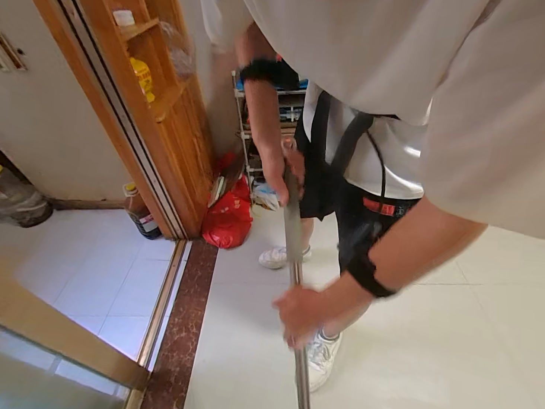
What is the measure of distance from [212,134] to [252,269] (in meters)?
0.811

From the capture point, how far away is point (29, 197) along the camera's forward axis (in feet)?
4.528

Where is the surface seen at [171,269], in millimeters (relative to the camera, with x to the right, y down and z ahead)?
(-510, 326, 1272)

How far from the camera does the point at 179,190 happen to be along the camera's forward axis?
44.78 inches

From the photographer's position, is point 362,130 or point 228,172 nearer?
point 362,130

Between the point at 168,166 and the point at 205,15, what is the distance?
0.677 meters

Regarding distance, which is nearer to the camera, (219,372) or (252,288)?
(219,372)

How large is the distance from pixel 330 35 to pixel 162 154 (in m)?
0.935

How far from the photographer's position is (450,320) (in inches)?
43.55

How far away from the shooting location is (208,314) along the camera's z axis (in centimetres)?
113.2

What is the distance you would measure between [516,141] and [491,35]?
0.068 m

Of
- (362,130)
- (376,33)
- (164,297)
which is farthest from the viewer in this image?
(164,297)

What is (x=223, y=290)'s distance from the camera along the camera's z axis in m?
1.244

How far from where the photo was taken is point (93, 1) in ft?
2.132

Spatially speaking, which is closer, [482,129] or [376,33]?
[482,129]

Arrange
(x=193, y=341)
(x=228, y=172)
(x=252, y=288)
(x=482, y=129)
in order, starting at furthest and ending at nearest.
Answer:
(x=228, y=172), (x=252, y=288), (x=193, y=341), (x=482, y=129)

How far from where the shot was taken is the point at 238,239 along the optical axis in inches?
55.00

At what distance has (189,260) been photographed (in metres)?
1.305

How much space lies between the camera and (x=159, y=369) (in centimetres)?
96.1

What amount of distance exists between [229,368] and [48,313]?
3.167ft

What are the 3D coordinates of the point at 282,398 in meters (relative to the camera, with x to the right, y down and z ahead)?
(0.039, 0.774, 1.008)

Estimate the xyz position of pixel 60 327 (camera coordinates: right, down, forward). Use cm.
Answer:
(-112.9, 65.6, 134.0)

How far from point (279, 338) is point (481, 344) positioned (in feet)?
2.752
